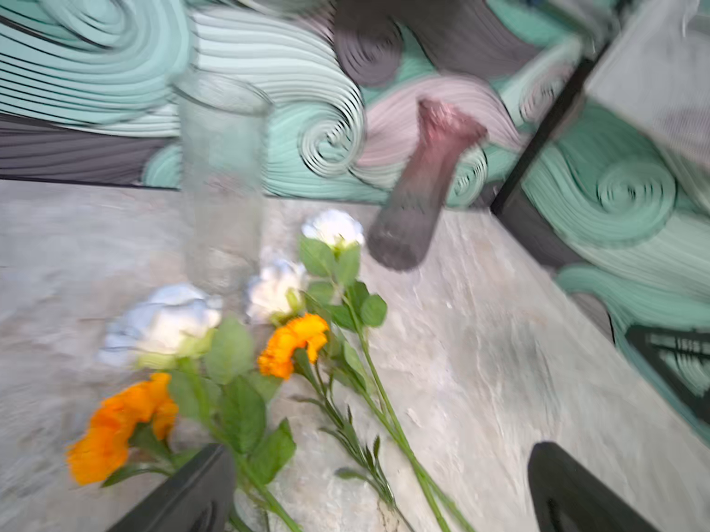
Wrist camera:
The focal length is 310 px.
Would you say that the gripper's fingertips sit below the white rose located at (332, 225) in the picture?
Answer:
Yes.
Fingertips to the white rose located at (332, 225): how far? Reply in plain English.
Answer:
That's about 36.3 centimeters.
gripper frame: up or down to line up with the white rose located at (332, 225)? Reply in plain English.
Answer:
It's down.
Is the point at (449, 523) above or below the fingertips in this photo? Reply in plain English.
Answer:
In the photo, the point at (449, 523) is below the fingertips.
